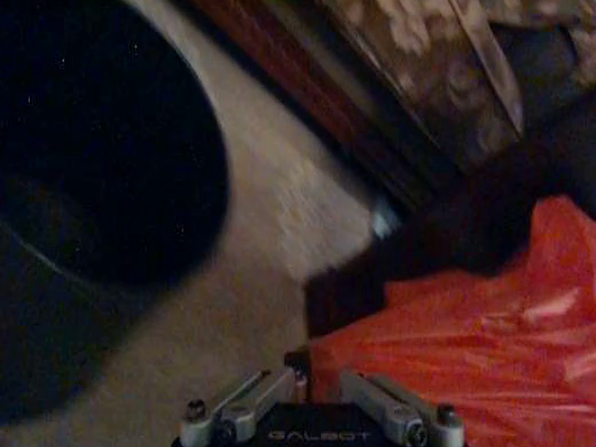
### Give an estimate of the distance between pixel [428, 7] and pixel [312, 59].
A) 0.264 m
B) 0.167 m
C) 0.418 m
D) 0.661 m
A

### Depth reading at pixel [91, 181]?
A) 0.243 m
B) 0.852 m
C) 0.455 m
C

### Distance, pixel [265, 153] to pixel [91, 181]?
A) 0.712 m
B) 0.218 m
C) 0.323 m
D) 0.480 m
D

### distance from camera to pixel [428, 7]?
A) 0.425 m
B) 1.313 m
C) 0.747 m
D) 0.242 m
C

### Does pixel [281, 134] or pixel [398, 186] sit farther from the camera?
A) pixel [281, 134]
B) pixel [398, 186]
B

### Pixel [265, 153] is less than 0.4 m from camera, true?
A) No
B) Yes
A

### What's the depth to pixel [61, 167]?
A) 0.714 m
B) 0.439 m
B

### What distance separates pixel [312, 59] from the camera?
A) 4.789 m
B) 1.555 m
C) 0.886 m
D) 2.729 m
C

